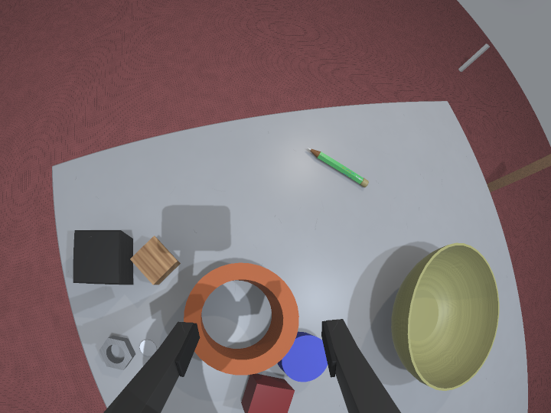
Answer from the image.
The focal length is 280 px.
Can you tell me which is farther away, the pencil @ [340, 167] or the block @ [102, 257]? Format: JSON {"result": "pencil"}
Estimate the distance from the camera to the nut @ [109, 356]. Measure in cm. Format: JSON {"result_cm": 22.7}
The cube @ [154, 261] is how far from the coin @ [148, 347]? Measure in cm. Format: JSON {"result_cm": 9.8}
